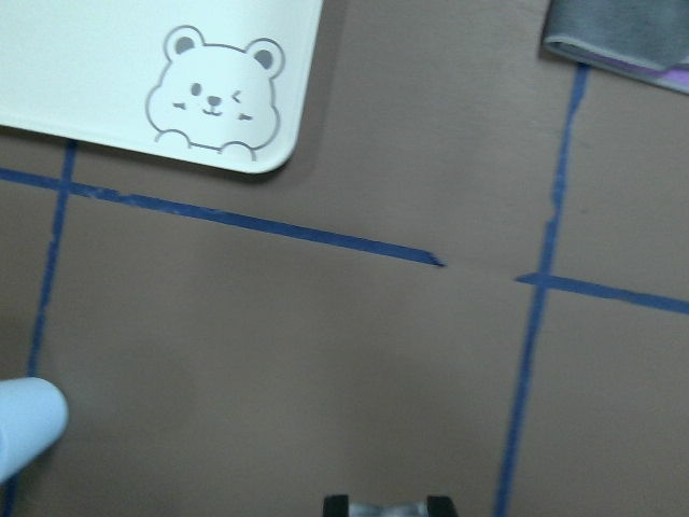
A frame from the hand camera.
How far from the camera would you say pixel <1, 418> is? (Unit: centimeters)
Somewhere near 34.4cm.

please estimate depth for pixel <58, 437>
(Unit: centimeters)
Its depth is about 41.8cm.

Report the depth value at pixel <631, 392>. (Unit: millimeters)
About 373mm from the camera.

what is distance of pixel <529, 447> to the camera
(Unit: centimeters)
The camera is 38.0cm from pixel <529, 447>.

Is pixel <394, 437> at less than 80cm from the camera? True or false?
True

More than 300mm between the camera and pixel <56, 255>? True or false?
True

